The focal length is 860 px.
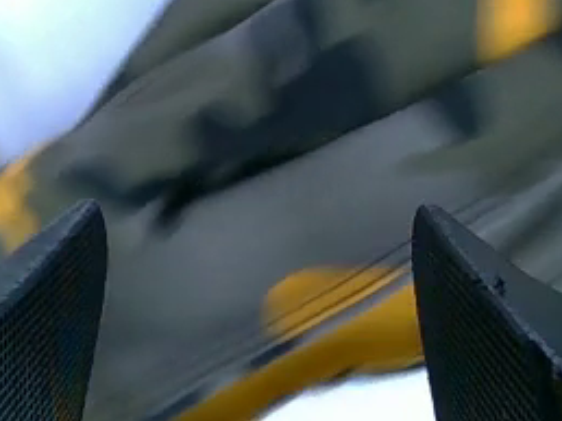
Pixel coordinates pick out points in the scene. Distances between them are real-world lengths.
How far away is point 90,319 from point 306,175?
15.4 centimetres

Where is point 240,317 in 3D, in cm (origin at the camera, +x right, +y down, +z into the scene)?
(-1.4, 3.5, 29.1)

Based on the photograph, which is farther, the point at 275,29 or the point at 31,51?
the point at 31,51

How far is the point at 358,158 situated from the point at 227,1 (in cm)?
7.1

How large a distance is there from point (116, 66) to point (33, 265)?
21.2cm

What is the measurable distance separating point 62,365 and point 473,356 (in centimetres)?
5.5

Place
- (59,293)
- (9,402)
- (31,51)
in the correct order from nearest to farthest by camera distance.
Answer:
1. (9,402)
2. (59,293)
3. (31,51)

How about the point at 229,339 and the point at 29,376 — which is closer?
the point at 29,376

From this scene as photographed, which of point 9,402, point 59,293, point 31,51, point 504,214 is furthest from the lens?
point 31,51

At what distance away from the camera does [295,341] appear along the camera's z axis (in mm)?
290

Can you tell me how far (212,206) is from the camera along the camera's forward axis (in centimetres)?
28.9

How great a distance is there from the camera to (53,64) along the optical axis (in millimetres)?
320

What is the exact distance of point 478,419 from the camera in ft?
0.345

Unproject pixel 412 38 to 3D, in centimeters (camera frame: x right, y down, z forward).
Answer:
(4.2, -5.5, 27.0)

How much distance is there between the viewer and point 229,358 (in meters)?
0.292

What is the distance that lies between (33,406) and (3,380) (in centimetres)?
1.3

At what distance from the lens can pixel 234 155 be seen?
28.5 cm

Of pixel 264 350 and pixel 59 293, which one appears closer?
pixel 59 293

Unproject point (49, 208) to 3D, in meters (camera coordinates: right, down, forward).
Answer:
(-0.079, -0.001, 0.290)

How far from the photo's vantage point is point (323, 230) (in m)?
0.283

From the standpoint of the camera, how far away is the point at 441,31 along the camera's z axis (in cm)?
26.8

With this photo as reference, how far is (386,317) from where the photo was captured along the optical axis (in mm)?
287

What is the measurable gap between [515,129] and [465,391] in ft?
0.563
